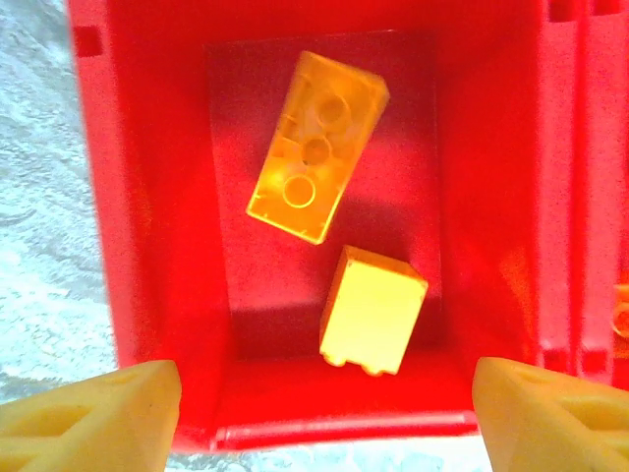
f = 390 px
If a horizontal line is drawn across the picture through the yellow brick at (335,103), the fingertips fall below it.
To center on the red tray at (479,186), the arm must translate right.
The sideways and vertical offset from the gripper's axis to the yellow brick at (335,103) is 4 millimetres right and 55 millimetres up.
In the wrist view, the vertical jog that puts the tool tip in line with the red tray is 31 millimetres up.
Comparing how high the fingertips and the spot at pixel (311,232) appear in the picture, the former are lower.
